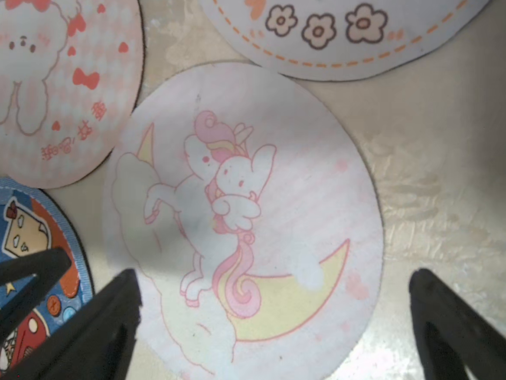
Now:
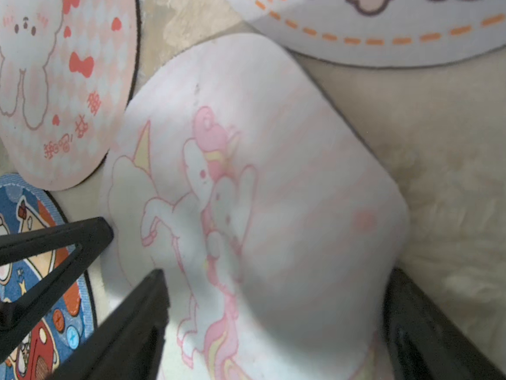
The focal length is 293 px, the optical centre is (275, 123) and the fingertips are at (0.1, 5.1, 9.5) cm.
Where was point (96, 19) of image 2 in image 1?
[103, 42]
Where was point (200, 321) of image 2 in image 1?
[207, 266]
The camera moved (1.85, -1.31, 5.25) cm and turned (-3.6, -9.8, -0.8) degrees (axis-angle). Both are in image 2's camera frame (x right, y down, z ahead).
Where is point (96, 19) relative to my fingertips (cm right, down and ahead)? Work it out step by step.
Match in image 1: (103, 42)
Lens distortion: small
Corrected for the turn = (103, 42) rotated by (3.6, 9.8, 0.8) degrees = (163, 27)
Disparity in x = 163 - 96 = 67 px
Pixels from centre = 163 - 275 = -112 px
Depth = (focal length · move right - pixels from centre · move ahead) / disparity = (293 · 1.85 - (-112) · 5.25) / 67 = (542.05 - (-588)) / 67 = 1130.05 / 67 = 16.9 cm
Right of the camera ≈ -10.4 cm
Down from the camera ≈ -5.6 cm
From the fingertips = (right, down, depth) - fingertips = (-10.4, -5.6, 16.9) - (0.1, 5.1, 9.5) = (-10.5, -10.7, 7.4) cm
Between the fingers? no
